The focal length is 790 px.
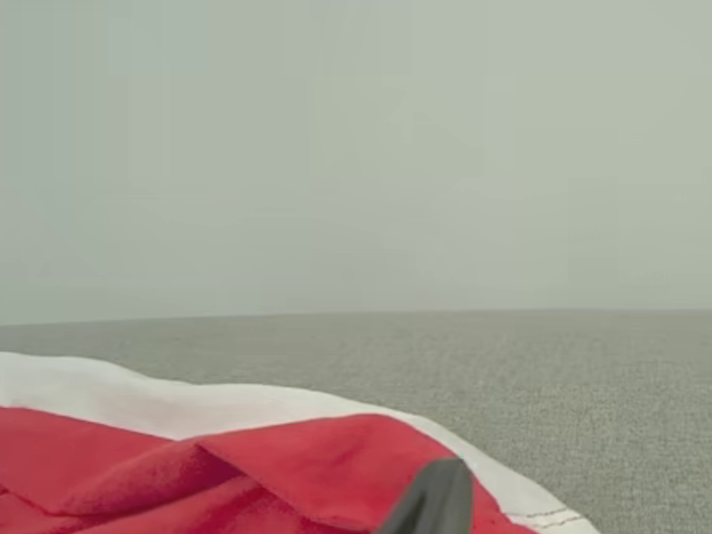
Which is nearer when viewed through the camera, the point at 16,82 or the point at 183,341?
the point at 183,341

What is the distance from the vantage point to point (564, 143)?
597 mm

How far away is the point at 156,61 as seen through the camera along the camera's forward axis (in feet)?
2.279

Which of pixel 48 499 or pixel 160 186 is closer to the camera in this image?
pixel 48 499

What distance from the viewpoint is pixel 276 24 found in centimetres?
65.1

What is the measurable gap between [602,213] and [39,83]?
44.4cm

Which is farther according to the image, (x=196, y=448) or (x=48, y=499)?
(x=48, y=499)

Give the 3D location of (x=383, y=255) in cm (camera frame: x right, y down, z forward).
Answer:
(2.3, -1.1, 68.3)

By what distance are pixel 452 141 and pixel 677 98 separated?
17.2cm

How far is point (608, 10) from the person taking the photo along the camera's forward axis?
55.8cm

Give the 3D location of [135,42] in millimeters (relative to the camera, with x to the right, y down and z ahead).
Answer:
(-152, -161, 695)

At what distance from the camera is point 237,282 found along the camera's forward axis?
2.428 ft

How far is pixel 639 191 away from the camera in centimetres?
58.7

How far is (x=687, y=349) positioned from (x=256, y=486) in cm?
24.2

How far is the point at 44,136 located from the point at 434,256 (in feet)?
1.048

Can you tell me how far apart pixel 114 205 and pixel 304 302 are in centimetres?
16.7

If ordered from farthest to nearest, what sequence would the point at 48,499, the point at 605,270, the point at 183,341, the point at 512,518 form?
the point at 605,270 > the point at 183,341 > the point at 48,499 > the point at 512,518

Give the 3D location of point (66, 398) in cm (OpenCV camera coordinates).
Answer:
(-9.1, 4.5, 29.6)

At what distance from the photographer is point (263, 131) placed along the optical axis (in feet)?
2.242

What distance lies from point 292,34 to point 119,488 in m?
0.465

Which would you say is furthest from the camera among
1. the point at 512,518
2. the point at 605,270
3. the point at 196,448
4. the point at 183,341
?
the point at 605,270

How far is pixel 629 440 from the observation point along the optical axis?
0.983 feet

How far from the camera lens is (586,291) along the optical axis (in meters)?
0.628
